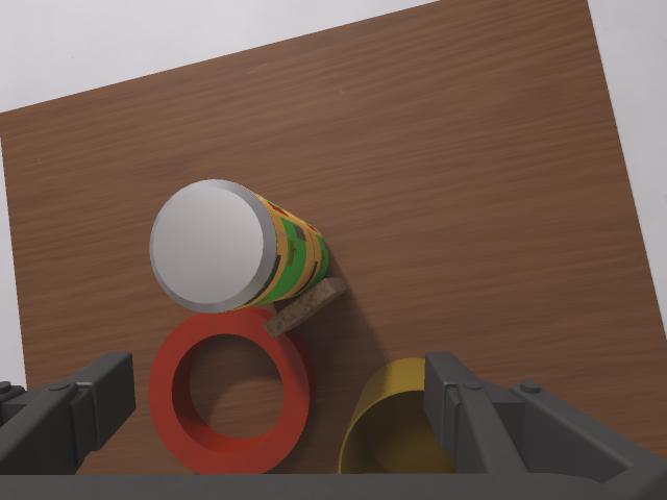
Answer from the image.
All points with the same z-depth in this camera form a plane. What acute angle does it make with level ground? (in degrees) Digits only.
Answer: 9
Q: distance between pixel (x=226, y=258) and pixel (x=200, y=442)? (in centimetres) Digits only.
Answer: 17.4
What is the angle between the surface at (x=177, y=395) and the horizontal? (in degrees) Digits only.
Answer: 90
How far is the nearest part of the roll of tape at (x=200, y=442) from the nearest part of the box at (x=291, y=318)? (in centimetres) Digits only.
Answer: 0.4
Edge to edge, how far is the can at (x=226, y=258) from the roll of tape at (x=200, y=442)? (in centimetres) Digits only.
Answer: 1.4
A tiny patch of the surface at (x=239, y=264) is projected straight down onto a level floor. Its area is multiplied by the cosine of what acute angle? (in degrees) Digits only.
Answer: 0
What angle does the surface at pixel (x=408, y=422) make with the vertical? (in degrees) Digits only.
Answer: 90
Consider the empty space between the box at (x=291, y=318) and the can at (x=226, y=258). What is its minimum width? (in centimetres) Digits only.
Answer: 0.4
